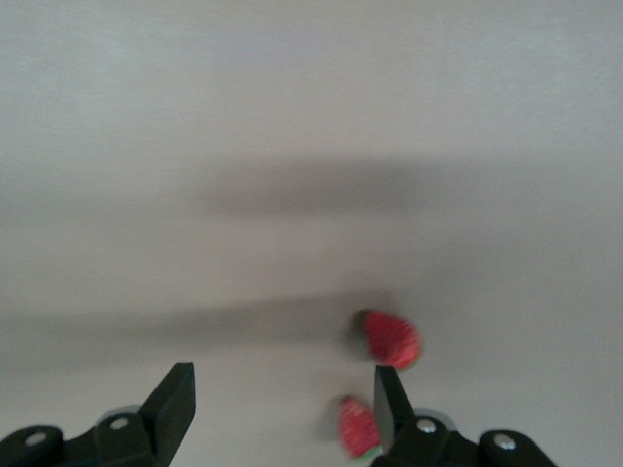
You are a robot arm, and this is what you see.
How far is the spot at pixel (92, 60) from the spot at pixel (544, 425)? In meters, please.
approx 0.385 meters
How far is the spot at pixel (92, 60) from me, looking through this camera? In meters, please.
About 0.192 meters from the camera.
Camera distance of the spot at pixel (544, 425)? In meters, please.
It's 0.301 meters away.
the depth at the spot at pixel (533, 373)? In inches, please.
Maybe 11.3 inches.
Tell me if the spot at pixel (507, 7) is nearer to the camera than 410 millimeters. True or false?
True
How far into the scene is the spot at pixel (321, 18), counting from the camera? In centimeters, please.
Around 20.1 centimeters.
